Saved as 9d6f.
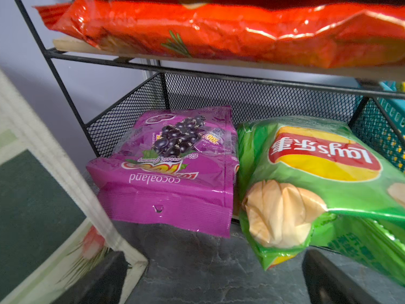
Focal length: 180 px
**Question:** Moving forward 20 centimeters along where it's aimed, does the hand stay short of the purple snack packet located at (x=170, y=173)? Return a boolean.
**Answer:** False

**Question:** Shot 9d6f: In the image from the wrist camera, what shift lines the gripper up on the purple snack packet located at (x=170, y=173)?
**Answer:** Left: 3.5 centimeters and up: 0.3 centimeters.

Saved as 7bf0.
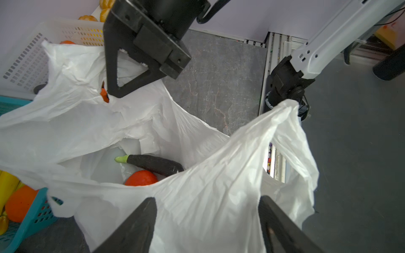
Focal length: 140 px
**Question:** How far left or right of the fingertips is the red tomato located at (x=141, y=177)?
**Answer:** Left: 13.2 centimeters.

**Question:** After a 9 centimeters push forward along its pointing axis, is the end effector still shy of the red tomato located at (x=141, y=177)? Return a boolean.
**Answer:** True

